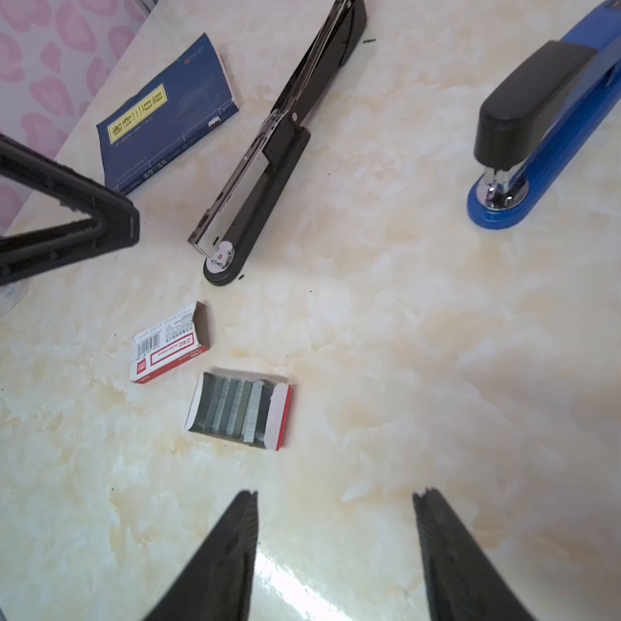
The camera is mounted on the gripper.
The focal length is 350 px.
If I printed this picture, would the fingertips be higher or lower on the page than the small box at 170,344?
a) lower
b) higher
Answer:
a
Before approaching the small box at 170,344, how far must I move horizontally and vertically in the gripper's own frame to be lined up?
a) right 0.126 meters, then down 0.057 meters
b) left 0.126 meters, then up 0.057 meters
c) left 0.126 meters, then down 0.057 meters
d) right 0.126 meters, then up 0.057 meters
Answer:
c
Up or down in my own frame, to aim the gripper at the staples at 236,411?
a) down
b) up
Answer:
a
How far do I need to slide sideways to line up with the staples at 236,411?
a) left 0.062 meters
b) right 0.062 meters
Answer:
a
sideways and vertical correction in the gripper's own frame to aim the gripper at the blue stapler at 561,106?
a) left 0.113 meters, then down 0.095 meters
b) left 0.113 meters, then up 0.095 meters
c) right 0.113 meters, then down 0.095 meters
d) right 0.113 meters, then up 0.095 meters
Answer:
d
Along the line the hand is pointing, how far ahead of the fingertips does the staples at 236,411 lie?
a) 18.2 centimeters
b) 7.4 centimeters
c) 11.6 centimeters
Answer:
c
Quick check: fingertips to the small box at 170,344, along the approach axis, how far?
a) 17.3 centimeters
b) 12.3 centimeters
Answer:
a
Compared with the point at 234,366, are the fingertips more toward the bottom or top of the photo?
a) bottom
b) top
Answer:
a
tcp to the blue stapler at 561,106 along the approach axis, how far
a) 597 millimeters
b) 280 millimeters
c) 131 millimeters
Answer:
c
